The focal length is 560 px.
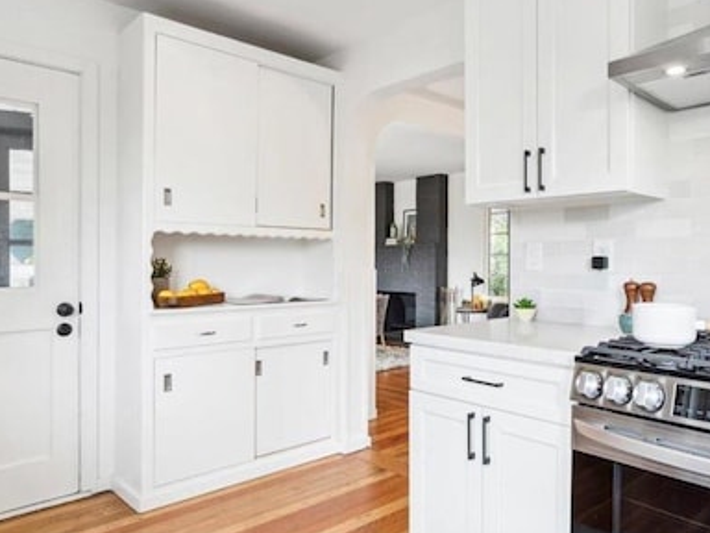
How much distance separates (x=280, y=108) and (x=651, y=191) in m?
2.20

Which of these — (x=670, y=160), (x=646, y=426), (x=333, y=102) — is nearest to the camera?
(x=646, y=426)

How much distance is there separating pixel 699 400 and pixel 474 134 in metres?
1.38

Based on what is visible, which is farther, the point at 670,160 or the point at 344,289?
the point at 344,289

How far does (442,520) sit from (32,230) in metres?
2.38

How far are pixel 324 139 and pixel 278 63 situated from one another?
1.69ft

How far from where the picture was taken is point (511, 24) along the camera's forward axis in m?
2.09

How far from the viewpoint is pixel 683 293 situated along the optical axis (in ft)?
6.27

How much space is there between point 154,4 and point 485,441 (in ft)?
9.26

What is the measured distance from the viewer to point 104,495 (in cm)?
313

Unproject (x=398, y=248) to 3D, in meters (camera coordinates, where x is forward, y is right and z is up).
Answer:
(9.17, 0.76, 0.30)

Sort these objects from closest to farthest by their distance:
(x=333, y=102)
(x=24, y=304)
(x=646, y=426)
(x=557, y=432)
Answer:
(x=646, y=426)
(x=557, y=432)
(x=24, y=304)
(x=333, y=102)

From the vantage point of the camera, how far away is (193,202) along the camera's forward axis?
303cm

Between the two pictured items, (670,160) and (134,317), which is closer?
(670,160)

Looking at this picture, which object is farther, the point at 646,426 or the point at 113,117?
the point at 113,117

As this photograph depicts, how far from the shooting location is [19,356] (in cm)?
295

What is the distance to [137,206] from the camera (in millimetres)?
2933

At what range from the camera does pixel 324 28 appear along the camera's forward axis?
3.32 metres

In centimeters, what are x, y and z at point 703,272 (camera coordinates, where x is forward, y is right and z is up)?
(186, 127, -2)

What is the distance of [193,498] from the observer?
3002 millimetres

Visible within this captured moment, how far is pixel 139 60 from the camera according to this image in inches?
115

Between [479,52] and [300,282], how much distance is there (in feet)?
6.92

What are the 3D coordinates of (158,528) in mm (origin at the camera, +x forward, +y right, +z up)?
(2699, -866, -1179)
